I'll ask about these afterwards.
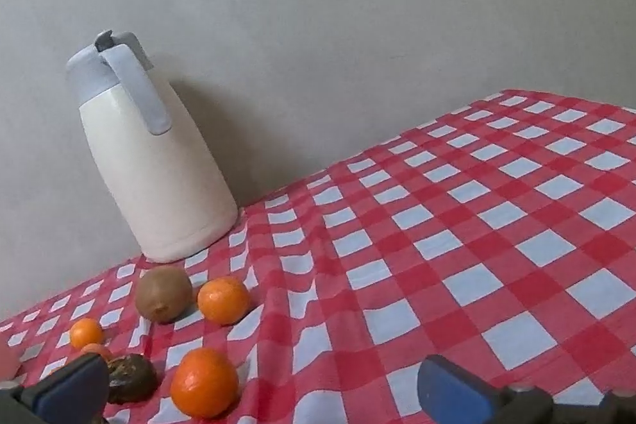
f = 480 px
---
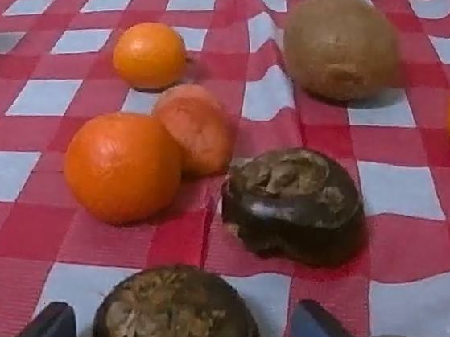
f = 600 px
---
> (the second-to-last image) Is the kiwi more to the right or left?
left
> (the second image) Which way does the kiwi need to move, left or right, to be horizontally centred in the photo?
left
